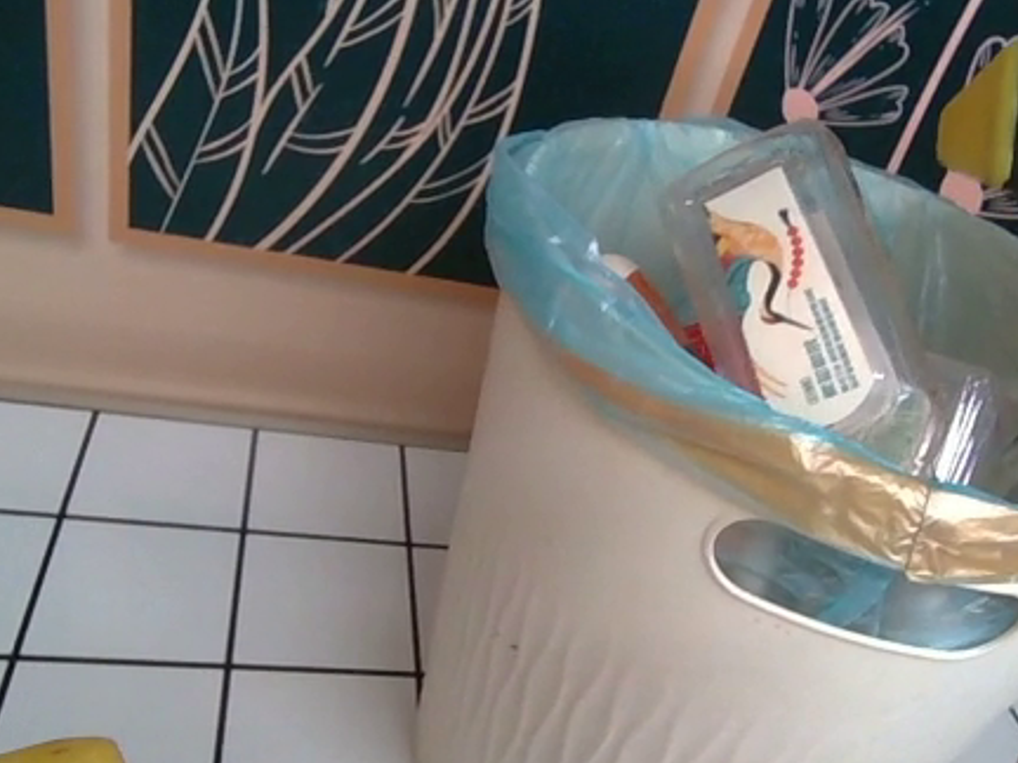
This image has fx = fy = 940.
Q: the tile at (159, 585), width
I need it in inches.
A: 3.7 inches
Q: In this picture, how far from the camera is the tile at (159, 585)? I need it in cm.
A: 50.7 centimetres
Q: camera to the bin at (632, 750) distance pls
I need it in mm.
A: 311 millimetres
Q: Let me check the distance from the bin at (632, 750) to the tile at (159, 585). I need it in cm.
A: 31.3 centimetres
